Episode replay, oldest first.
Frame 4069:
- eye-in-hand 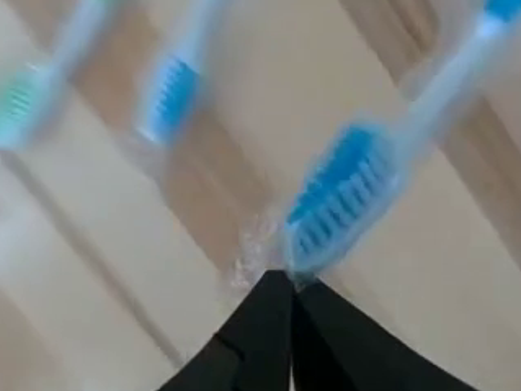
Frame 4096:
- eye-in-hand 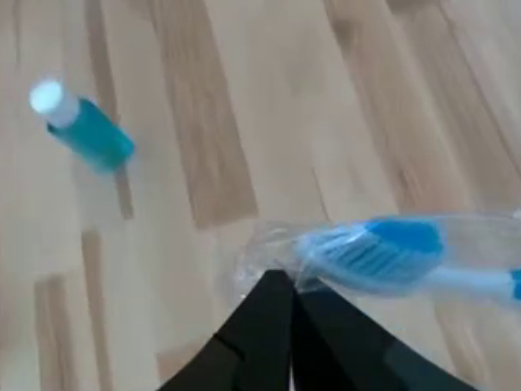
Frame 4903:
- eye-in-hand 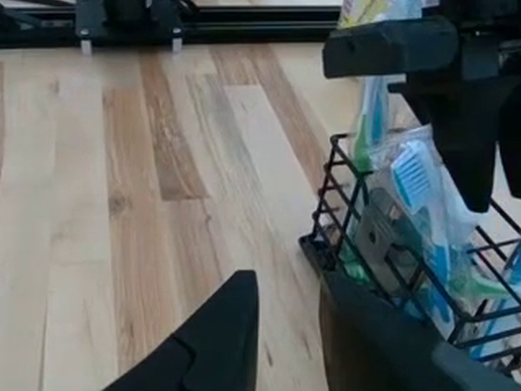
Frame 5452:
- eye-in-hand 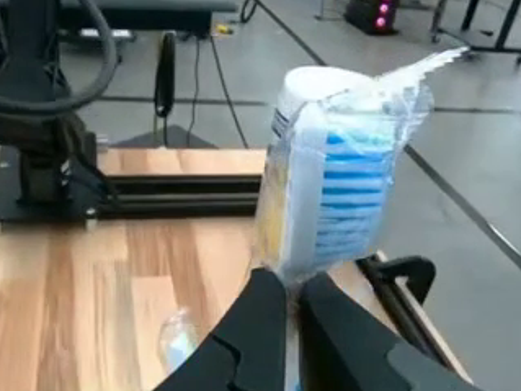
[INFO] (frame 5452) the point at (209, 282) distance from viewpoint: 58.1 cm.
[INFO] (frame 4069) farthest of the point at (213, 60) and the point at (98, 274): The point at (98, 274).
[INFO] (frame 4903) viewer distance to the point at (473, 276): 27.9 cm.
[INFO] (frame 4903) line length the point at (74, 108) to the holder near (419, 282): 38.7 cm.
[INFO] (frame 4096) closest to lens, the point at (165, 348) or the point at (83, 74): The point at (165, 348).
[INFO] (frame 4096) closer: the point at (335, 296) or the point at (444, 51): The point at (335, 296).
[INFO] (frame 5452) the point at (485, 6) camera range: 540.2 cm.
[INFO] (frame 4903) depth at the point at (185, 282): 37.5 cm.
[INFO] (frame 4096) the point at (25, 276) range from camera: 38.8 cm.
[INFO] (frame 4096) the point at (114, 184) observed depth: 39.7 cm.
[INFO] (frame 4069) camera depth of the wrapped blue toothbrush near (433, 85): 16.3 cm.
